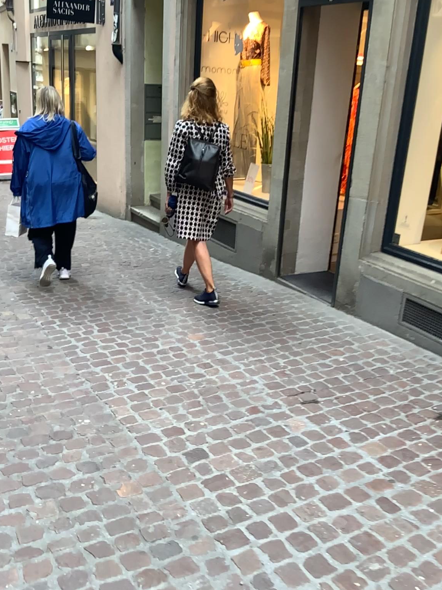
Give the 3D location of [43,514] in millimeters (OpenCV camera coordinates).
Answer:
(-633, 781, 2212)

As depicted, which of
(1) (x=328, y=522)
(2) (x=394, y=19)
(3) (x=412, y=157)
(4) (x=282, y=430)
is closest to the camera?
(1) (x=328, y=522)

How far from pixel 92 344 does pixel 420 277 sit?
6.88 ft

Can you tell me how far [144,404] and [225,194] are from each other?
2.02 meters

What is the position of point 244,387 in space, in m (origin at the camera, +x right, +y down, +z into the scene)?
(0.13, 0.49, 3.29)

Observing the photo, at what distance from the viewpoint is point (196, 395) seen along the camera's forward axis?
3.18 meters

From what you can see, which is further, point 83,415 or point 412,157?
point 412,157

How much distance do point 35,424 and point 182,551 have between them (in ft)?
3.58

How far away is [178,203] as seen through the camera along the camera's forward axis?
4463 millimetres

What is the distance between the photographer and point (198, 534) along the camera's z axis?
2.14m

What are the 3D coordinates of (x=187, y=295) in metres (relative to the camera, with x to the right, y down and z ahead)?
(-0.26, 0.00, 4.81)

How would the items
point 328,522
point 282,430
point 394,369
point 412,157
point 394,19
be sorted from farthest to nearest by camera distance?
1. point 412,157
2. point 394,19
3. point 394,369
4. point 282,430
5. point 328,522

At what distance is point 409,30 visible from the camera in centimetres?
382

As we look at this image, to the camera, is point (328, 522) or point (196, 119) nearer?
point (328, 522)

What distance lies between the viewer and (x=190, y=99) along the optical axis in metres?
4.34

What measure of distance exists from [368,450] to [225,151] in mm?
2494

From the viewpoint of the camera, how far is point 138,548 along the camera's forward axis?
206 cm

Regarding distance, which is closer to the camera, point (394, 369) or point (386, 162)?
point (394, 369)

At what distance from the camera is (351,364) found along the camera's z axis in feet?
11.8

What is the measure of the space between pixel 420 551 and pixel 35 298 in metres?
3.44

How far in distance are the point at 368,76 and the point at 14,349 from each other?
2832mm

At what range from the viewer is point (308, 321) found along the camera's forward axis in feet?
14.1

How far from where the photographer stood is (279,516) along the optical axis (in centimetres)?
224
